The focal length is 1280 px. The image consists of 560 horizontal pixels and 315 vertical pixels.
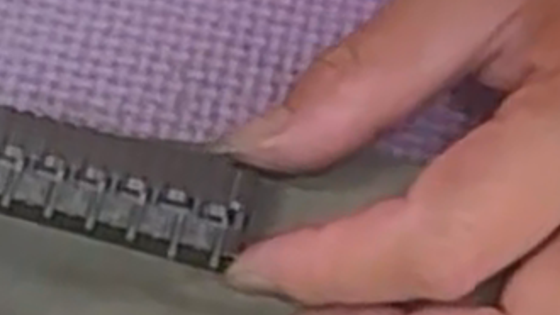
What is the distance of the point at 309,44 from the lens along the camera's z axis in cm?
26.7

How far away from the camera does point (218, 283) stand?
0.786 ft

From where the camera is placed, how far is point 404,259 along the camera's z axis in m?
0.211

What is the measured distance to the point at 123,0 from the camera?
267 millimetres

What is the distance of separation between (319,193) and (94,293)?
0.049 meters

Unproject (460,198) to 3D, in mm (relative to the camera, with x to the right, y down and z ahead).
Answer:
(29, 7, 208)

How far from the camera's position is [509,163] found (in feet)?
0.677

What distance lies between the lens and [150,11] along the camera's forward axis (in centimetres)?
26.7

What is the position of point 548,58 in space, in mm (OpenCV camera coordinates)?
(43, -16, 210)

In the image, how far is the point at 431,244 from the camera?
20.9 centimetres

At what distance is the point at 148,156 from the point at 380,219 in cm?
5.0

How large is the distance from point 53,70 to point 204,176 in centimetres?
4.3

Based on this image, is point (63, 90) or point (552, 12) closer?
point (552, 12)

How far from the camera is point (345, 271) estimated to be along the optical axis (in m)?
0.218

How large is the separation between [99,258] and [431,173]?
6.6cm

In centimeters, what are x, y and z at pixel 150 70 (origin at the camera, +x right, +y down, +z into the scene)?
(-2.7, -1.8, 26.1)

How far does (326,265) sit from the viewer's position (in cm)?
21.9
